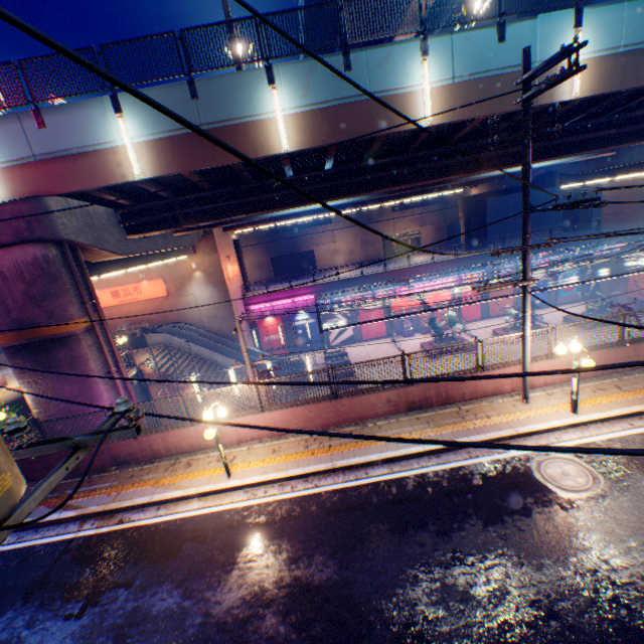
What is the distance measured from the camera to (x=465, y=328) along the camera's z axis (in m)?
32.5

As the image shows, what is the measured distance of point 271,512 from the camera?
8578 millimetres

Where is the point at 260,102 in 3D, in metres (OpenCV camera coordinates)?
(-2.02, -7.18, 10.52)

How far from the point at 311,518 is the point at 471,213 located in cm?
4231

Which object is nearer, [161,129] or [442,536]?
[442,536]

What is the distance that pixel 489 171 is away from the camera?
1586 centimetres

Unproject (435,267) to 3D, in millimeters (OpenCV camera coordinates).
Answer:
(11733, -5684, 33375)

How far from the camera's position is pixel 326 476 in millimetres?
9438

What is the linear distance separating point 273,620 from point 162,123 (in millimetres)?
13671

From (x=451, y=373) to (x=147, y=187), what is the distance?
43.0 ft

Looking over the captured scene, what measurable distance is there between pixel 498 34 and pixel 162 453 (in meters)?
17.9

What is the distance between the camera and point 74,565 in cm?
811

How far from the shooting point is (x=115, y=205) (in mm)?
14344

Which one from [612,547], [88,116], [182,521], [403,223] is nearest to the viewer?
[612,547]

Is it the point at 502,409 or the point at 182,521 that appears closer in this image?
the point at 182,521

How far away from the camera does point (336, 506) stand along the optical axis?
8.39 m

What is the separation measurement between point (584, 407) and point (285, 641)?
10.3 m

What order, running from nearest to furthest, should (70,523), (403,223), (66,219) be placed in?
(70,523)
(66,219)
(403,223)

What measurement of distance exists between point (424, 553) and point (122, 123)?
14.7 m

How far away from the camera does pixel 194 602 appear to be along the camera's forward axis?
6.75 metres

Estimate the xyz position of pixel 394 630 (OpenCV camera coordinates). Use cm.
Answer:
(129, 545, 569)

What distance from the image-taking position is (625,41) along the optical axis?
10.6m

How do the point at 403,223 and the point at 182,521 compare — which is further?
the point at 403,223
